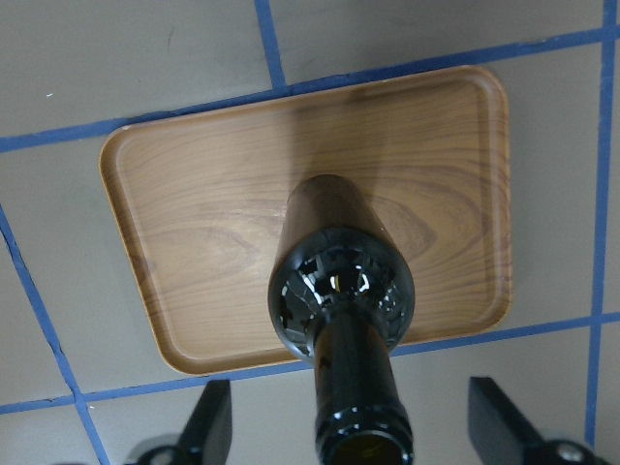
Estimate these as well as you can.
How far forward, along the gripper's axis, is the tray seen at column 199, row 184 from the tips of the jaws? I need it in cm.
20.6 cm

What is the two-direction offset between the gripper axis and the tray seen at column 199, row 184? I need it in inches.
Left: 4.1 in / up: 2.9 in

